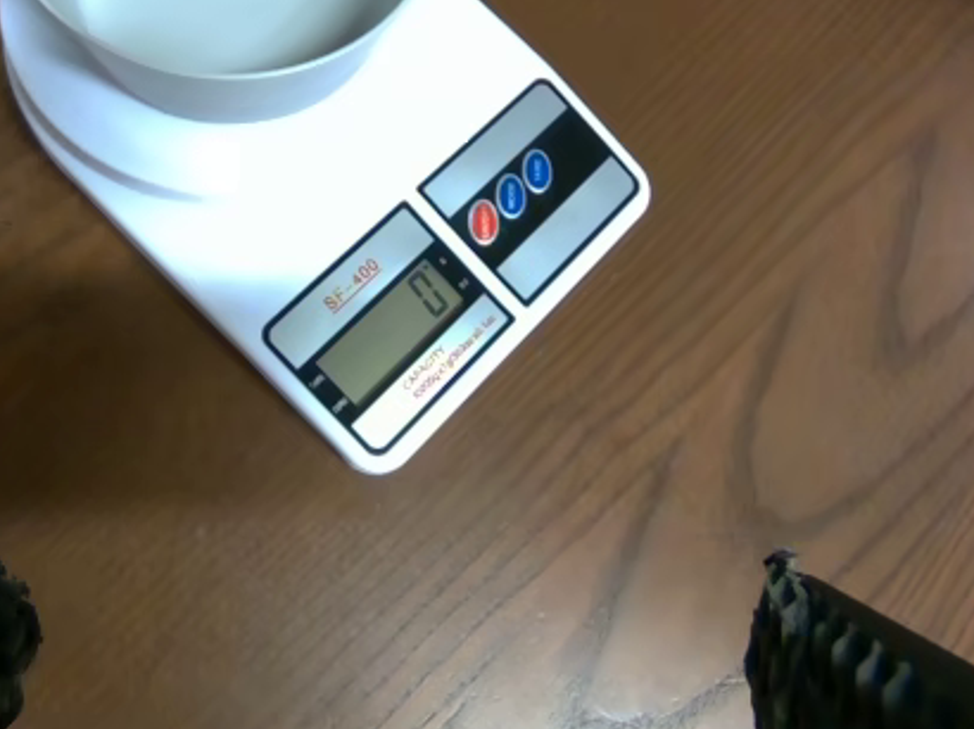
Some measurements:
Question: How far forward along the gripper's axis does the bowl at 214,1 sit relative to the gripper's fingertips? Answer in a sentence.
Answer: Along where the gripper points, the separation between its tips and the bowl at 214,1 is 20.0 cm.

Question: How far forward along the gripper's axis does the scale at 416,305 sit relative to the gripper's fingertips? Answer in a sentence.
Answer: Along where the gripper points, the separation between its tips and the scale at 416,305 is 16.4 cm.

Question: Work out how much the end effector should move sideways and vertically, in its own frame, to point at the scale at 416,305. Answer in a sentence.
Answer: Move the gripper 0.6 cm to the right and 2.9 cm down.

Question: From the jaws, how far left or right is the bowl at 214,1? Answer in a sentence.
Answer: For the fingers to line up with the bowl at 214,1, the hand should shift 5.9 cm to the left.

